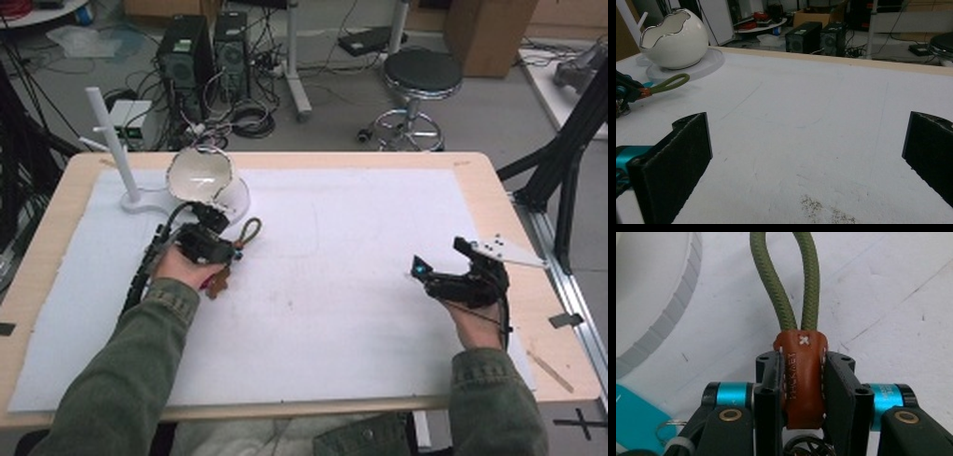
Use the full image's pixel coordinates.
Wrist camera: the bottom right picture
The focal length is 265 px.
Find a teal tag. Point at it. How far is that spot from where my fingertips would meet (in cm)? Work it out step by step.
Where the fingertips would meet: pixel (800, 378), depth ≈ 11.4 cm
Teal tag: pixel (624, 412), depth ≈ 12.4 cm
Ahead = object depth − fingertip depth = 12.4 − 11.4 = 1.0 cm
Right of the fingertips ≈ -8.2 cm
Down from the fingertips ≈ 1.7 cm
Straight-line distance = √(ahead² + right² + down²) = √(1.0² + (-8.2)² + 1.7²) = 8.4 cm
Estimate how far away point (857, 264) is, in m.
0.150
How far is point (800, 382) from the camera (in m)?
0.093
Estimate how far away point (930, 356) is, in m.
0.135
